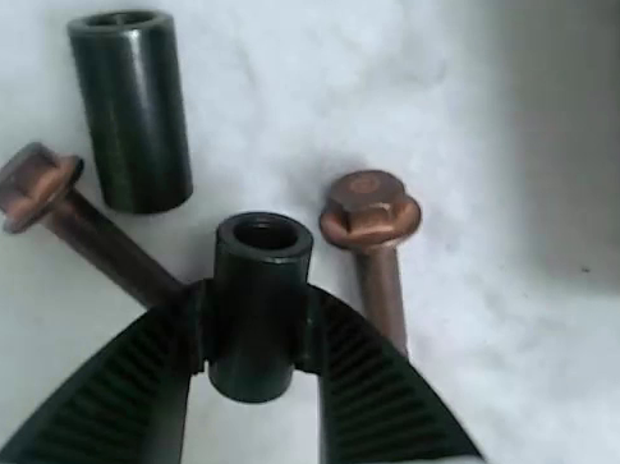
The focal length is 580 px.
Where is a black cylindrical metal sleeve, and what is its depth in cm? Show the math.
Location: (124, 49)
Edge pixels: (118, 12), (151, 213)
Size in the image = √((151 − 118)² + (213 − 12)²) = 204 px
True size ≈ 3.8 cm
Distance from the camera = focal length × true size / size in the image = 580 × 3.8 / 204 = 10.8 cm
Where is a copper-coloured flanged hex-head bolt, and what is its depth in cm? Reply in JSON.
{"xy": [371, 215], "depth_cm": 11.8}
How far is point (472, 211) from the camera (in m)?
0.134
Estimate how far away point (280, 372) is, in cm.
12.8
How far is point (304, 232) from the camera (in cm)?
12.7
